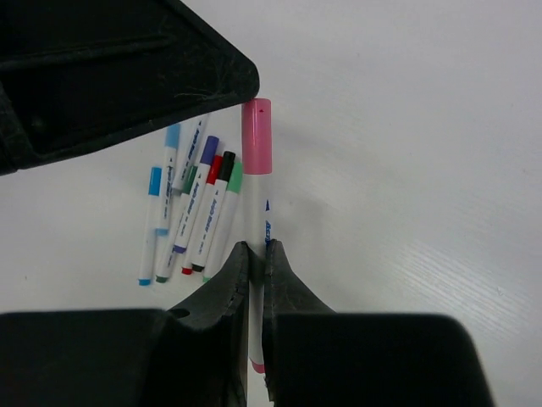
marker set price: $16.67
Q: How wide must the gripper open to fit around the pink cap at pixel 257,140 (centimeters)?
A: 1.2 cm
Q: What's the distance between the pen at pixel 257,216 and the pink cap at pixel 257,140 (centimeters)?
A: 3.0 cm
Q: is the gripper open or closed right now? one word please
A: closed
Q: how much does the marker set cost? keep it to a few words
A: $16.67
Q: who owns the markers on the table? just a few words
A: can't tell from the photo
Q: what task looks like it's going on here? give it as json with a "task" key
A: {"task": "picking up a marker"}
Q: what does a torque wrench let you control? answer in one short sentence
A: it lets you control how tightly a bolt or nut is turned.
